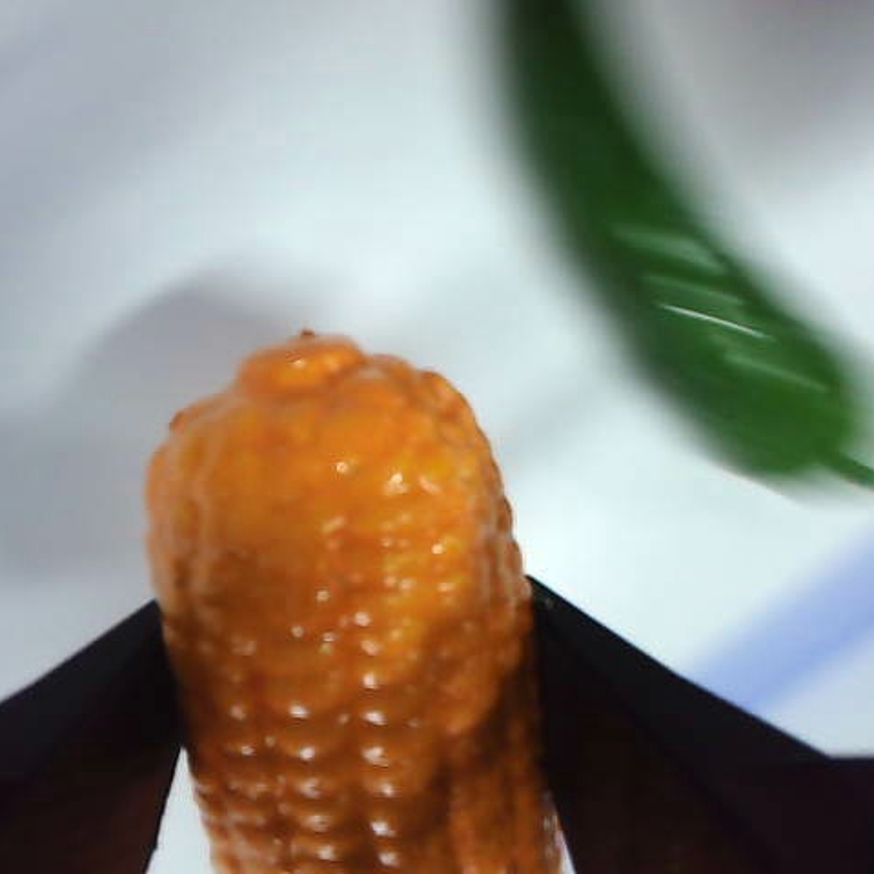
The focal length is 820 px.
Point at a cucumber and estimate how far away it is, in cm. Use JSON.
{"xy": [672, 274], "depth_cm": 17.0}
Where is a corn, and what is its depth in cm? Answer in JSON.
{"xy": [341, 621], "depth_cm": 9.2}
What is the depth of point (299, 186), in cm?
16.4
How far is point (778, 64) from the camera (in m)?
0.170
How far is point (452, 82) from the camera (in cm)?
16.2
